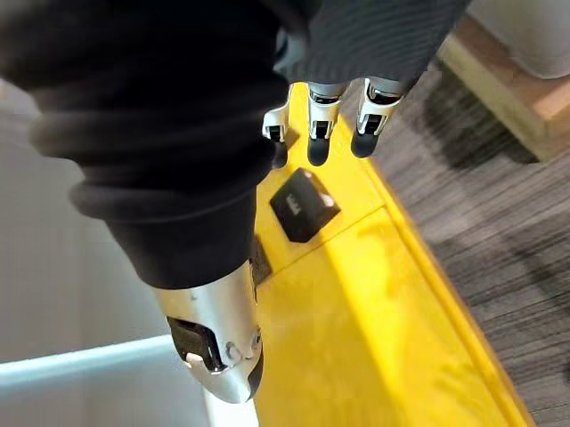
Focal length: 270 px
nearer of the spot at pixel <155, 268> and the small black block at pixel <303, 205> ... spot at pixel <155, 268>
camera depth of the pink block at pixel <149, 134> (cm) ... Not in the image
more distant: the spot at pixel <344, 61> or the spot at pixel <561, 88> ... spot at pixel <561, 88>
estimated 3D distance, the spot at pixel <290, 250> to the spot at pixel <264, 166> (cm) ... 47.7
